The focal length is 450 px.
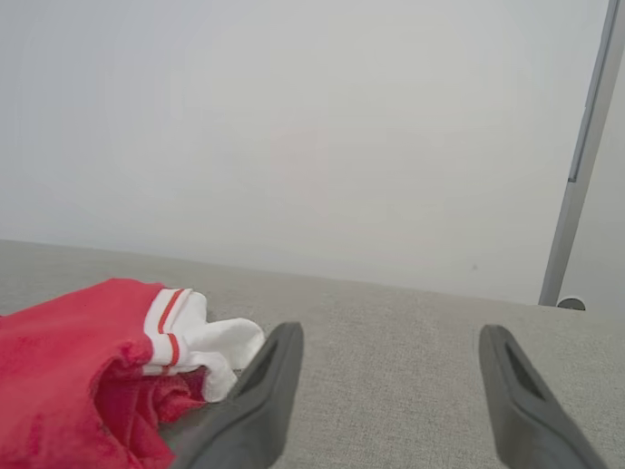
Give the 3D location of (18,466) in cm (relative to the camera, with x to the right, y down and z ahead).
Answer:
(-11.8, 9.4, 19.0)

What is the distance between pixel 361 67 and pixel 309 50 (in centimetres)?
6.9

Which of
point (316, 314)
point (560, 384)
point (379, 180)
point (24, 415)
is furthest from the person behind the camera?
point (379, 180)

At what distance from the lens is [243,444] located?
3.04 inches

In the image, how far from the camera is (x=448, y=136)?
56.9cm

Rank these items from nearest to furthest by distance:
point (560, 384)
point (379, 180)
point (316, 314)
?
1. point (560, 384)
2. point (316, 314)
3. point (379, 180)

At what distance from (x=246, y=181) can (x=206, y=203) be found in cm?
7.5

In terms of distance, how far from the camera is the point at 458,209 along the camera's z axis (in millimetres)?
597

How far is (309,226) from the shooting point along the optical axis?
67.0 cm

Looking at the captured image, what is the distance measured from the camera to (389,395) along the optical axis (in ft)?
0.952

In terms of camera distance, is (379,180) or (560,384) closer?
(560,384)

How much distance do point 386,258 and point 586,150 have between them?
0.305 meters

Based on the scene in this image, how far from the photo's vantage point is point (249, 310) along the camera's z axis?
1.319 feet

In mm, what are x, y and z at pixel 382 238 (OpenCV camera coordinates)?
(102, 6, 644)

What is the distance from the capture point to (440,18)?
0.525m

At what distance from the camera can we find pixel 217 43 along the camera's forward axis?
61.2 centimetres

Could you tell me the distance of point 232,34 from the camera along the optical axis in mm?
603

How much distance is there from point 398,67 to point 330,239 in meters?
0.256

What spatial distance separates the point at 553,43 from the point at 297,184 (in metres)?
0.374

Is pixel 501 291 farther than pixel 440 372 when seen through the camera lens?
Yes

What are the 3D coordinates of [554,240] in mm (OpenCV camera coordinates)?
(334, 8, 576)

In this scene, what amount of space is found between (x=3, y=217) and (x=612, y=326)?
90.3cm

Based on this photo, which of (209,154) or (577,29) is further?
(209,154)
